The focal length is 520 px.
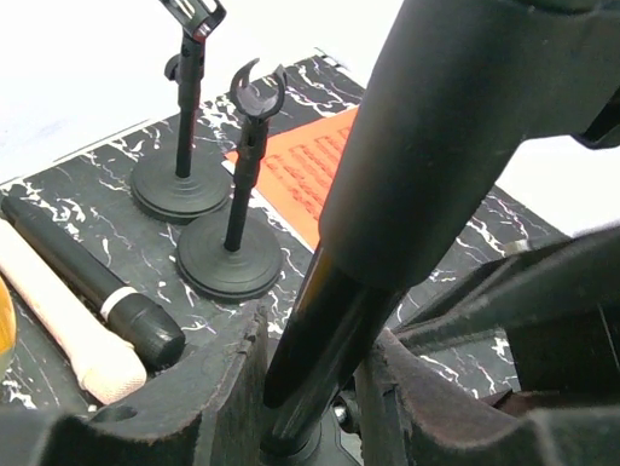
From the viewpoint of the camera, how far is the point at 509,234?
701 millimetres

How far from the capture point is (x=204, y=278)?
51.8 centimetres

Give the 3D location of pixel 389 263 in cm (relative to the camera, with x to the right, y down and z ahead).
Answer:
(1.3, 0.5, 8.6)

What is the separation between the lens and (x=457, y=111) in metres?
0.07

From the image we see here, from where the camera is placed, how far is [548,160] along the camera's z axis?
2.468 ft

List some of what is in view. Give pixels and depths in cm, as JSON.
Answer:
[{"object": "cream microphone", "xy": [58, 317], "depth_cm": 43.9}, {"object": "black microphone", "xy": [100, 287], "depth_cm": 46.3}]

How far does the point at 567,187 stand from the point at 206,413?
78.5 centimetres

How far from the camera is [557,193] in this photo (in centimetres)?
76.4

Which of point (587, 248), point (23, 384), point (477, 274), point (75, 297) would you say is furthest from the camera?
point (75, 297)

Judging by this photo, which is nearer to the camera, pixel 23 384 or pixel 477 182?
pixel 477 182

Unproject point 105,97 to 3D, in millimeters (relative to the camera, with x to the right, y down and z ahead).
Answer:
(-236, -156, 614)

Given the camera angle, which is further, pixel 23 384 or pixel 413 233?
pixel 23 384

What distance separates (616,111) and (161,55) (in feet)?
2.06

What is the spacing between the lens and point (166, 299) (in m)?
0.51

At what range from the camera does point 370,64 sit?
2.862 feet

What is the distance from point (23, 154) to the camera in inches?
22.40

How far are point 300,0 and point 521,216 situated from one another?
0.45m

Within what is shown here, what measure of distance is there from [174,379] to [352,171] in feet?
0.16
